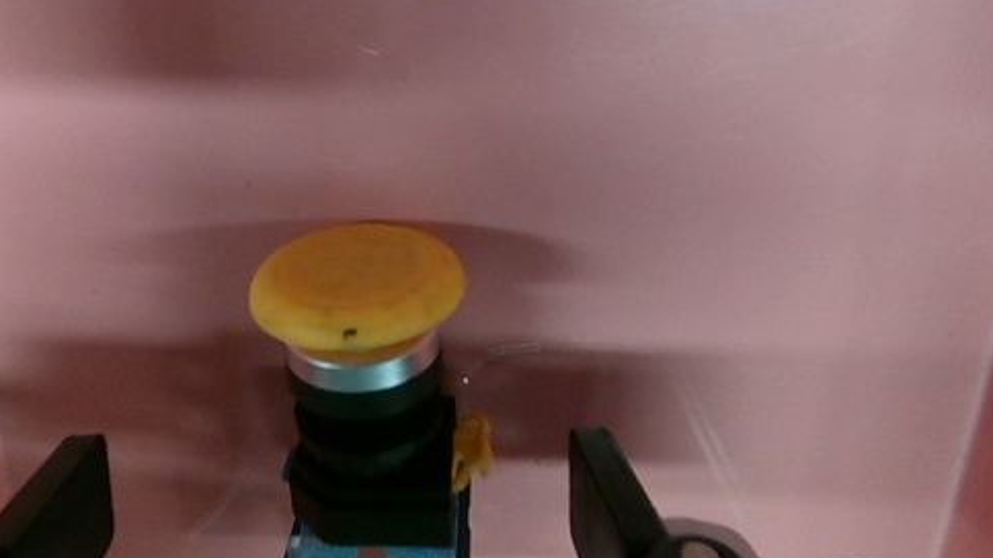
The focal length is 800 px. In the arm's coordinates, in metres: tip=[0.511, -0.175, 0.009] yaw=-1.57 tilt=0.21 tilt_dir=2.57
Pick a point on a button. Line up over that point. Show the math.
Button: pixel (368, 390)
Where the gripper would land: (342, 464)
Error right in the image ~ 0.007 m
Error up in the image ~ 0.025 m
Image right, in the arm's axes = (cos(yaw), sin(yaw)) = (cos(-1.57), sin(-1.57)) = (0.001, -1.000)
Image up, in the arm's axes = (-sin(yaw), cos(yaw)) = (1.000, 0.001)
Move = error right * image right + error up * image up = 0.007 * (0.001, -1.000) + 0.025 * (1.000, 0.001) = (0.025, -0.007) m
New position = tip + move = (0.511, -0.175) + (0.025, -0.007) = (0.536, -0.182) m
Length of the move = sqrt(0.025**2 + (-0.007)**2) = 0.026 m
Already lined up (within 0.02 m)? 0.026 >= 0.02, so no
